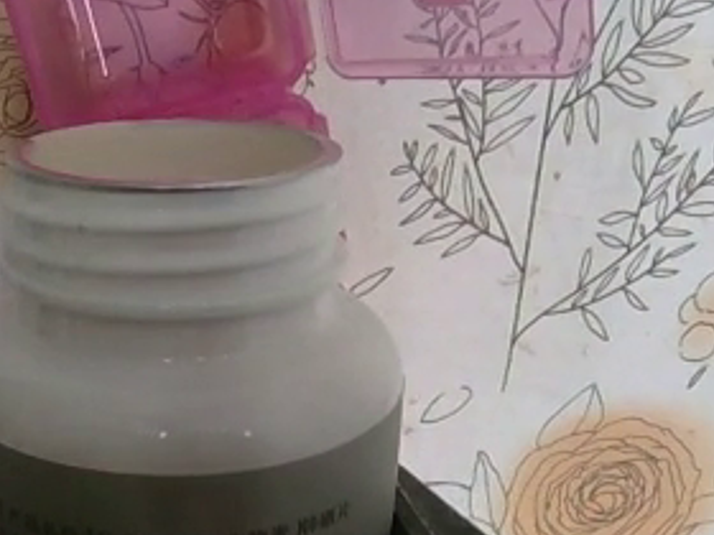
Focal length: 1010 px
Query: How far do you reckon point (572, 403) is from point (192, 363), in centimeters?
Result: Somewhere around 12.4 cm.
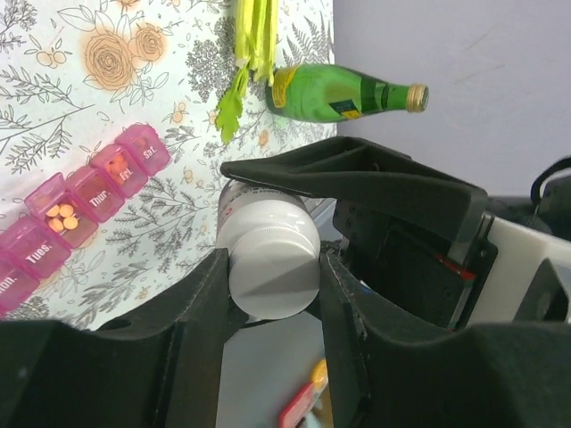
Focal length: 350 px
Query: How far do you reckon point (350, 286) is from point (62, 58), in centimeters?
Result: Somewhere around 26.5 cm.
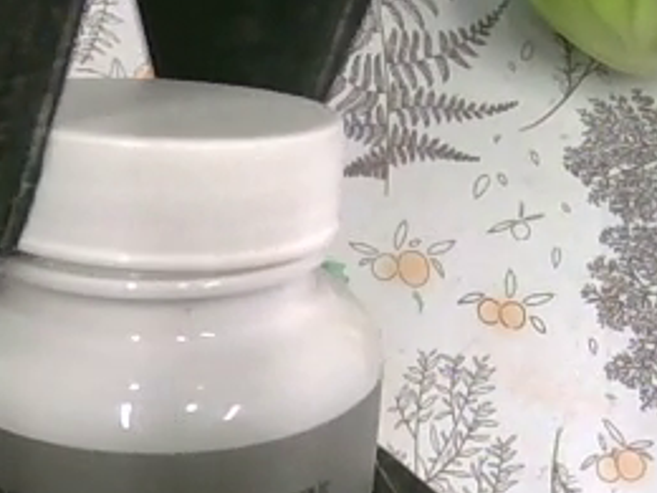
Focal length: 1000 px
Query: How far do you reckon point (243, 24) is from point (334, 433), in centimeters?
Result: Somewhere around 5.1 cm.
